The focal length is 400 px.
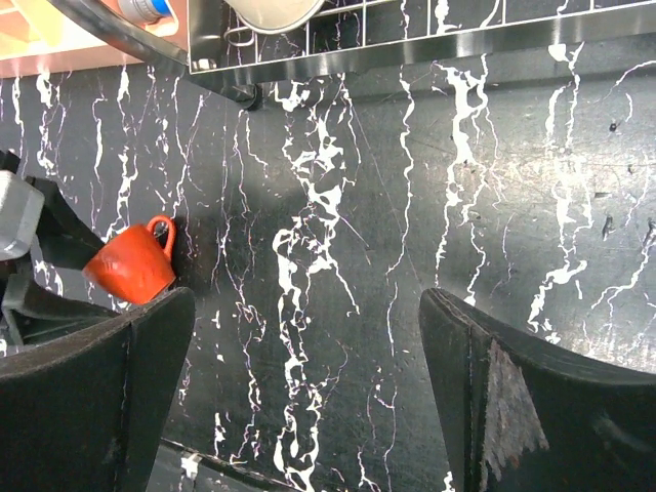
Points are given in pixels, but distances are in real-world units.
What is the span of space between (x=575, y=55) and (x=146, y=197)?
14.10 inches

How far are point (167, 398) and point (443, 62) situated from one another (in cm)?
25.3

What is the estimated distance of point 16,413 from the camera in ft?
0.200

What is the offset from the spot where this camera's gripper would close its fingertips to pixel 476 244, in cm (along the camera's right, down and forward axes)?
(10.4, -2.0, 11.3)

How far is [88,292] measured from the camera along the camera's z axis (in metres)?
0.429

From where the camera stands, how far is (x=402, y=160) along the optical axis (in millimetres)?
279

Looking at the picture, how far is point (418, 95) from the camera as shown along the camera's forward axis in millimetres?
272

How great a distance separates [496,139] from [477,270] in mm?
84

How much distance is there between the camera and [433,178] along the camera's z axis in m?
0.272

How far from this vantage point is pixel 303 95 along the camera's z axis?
30.8 centimetres

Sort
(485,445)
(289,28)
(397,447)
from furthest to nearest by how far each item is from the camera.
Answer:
(397,447), (289,28), (485,445)

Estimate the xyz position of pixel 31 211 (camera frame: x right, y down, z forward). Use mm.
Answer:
(-163, -21, 219)

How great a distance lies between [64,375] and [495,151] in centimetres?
25.3

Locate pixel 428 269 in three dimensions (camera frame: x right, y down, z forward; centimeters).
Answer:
(6.9, 1.3, 27.6)

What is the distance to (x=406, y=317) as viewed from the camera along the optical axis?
0.935ft

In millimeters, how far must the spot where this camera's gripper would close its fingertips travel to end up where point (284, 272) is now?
177

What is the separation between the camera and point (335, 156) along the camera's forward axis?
30.0 cm

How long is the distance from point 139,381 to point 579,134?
257 mm

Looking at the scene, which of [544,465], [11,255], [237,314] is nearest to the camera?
[544,465]

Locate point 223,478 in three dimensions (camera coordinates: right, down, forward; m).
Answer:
(-0.097, 0.212, 0.371)

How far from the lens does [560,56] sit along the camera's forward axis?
236 mm

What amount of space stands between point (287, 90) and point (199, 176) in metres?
0.110

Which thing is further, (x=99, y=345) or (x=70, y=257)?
(x=70, y=257)

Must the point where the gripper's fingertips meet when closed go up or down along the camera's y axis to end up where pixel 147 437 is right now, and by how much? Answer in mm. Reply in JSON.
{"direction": "down", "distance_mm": 34}

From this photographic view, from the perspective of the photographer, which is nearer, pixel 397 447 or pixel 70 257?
pixel 397 447

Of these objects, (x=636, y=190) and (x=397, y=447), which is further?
(x=397, y=447)

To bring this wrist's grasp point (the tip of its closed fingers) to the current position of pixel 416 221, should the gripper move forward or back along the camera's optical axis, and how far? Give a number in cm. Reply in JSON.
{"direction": "forward", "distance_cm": 12.8}
